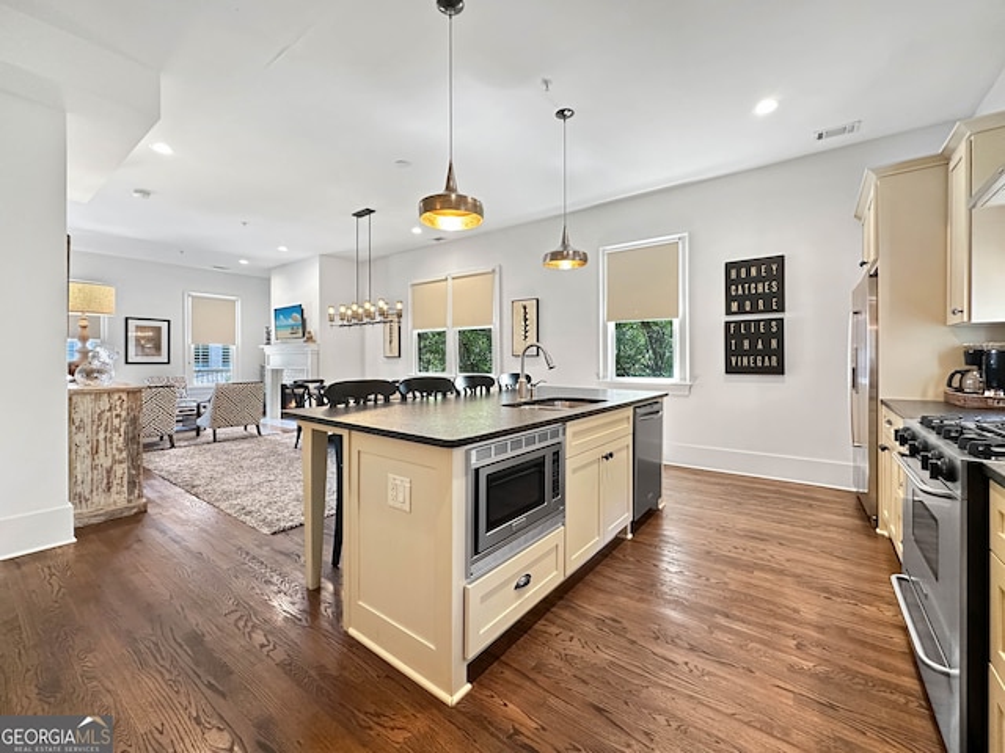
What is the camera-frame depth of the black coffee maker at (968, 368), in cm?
266.8
